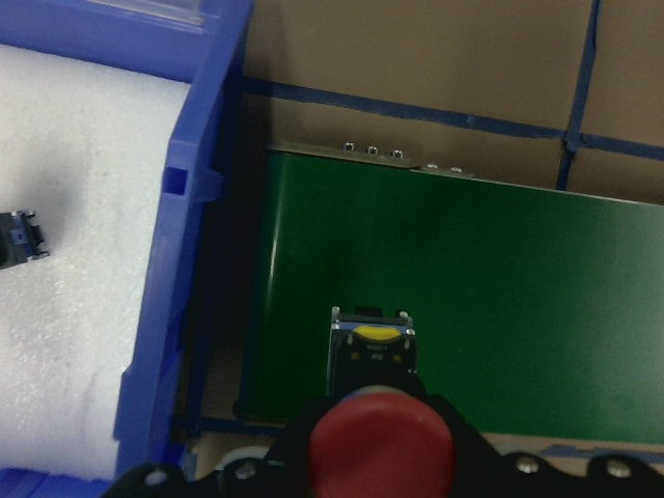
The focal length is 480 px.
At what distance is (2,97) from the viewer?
28.0 centimetres

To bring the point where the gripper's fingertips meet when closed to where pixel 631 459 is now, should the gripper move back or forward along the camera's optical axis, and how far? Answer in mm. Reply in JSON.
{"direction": "back", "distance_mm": 54}

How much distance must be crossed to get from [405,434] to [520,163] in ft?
0.92

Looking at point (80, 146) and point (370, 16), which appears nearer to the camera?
point (80, 146)

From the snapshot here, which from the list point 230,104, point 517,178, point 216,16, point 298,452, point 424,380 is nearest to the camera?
point 298,452

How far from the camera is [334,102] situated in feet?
1.08

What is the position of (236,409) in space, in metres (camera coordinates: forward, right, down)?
(0.279, -0.057, 0.092)

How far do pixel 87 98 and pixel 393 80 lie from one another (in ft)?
0.64

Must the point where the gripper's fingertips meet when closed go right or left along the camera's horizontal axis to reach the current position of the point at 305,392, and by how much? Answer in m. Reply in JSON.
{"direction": "left", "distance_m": 0.029}

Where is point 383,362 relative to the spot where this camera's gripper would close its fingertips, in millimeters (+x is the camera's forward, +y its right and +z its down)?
(1, 4, -20)

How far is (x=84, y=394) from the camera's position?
0.993 ft

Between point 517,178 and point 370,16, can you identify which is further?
point 517,178

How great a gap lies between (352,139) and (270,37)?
0.09m

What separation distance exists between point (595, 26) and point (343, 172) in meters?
0.23

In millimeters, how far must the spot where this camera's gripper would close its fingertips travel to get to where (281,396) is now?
125

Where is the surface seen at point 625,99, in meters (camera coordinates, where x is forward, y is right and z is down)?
(0.352, 0.213, -0.112)

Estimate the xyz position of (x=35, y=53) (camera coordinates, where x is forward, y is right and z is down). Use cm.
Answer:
(28.0, -17.5, -11.5)

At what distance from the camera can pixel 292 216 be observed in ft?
0.87

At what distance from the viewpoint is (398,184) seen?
0.886 ft

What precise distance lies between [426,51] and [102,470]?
353 mm

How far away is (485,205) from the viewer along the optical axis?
277mm

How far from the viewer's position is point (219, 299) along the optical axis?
13.14 inches

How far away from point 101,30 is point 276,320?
0.604 feet

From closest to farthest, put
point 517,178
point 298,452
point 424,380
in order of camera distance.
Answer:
point 298,452 < point 424,380 < point 517,178

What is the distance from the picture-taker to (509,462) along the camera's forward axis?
0.11 metres

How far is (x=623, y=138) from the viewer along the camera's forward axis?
355 millimetres

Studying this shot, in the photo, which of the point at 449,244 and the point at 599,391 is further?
the point at 599,391
